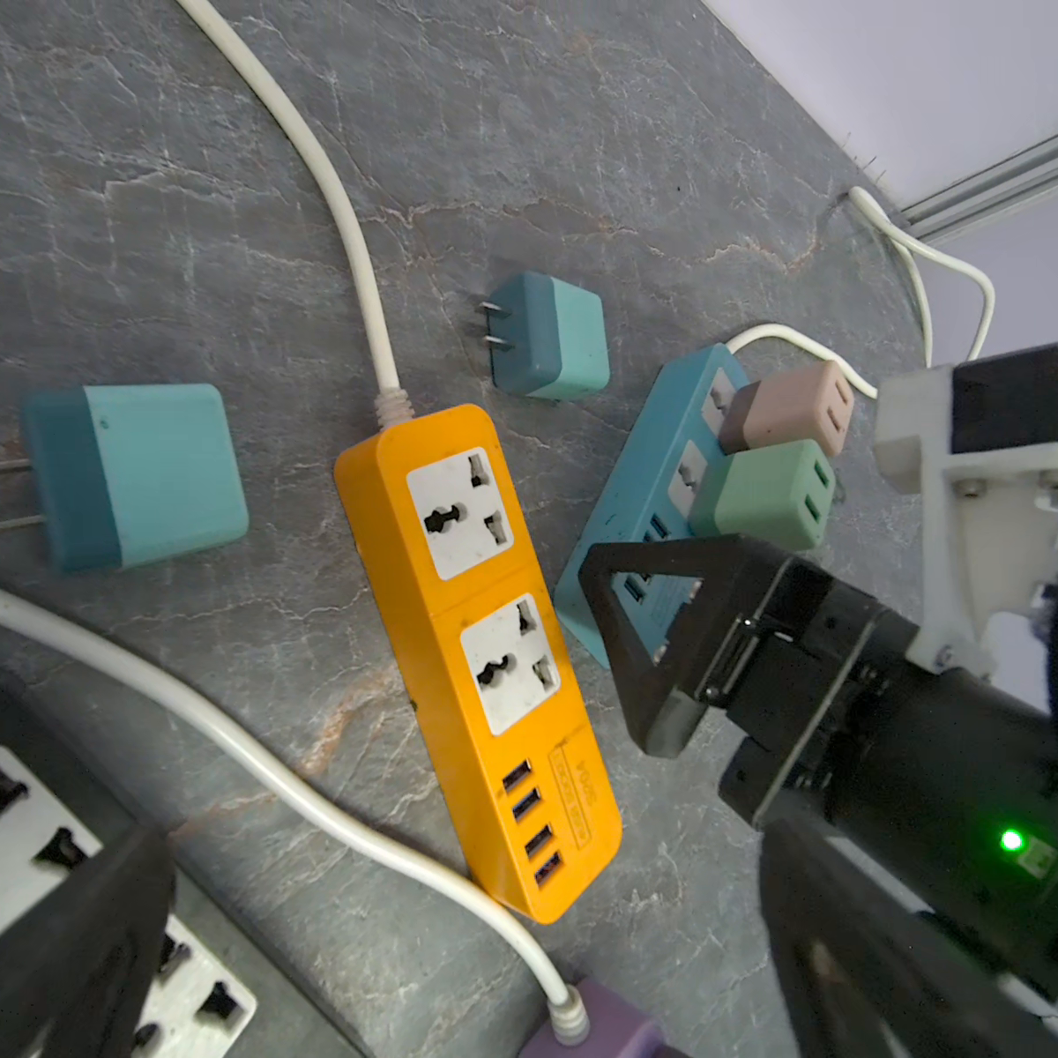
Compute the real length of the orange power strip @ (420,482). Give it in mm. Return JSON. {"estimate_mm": 158}
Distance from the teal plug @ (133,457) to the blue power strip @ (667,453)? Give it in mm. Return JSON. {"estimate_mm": 210}
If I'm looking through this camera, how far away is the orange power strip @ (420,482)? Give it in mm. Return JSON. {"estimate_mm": 186}
